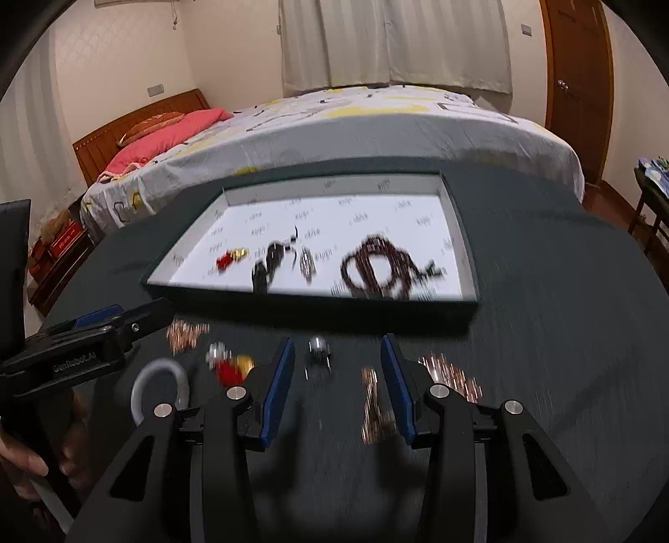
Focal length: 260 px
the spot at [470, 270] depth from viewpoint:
178 mm
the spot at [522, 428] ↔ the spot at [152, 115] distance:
2214 mm
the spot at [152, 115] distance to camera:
1204 mm
